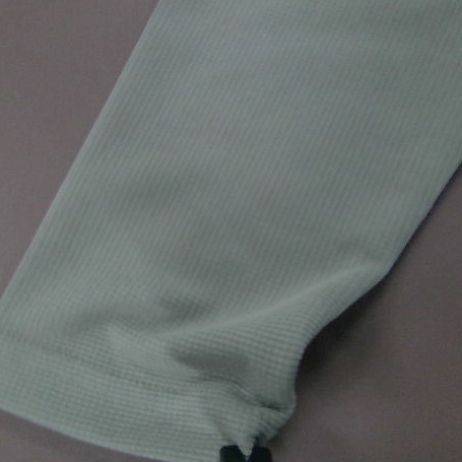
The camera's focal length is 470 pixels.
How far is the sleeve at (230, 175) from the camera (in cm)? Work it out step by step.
Actual size ≈ 12.9 cm
Endpoints: (103, 107), (393, 262)
Apparent size = sqrt((393 - 103)^2 + (262 - 107)^2) = 329 px
Depth = focal length * actual size / apparent size = 470 * 12.9 / 329 = 18.4 cm
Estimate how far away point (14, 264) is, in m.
0.188
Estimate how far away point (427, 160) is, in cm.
17.4
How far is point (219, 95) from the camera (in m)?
0.190
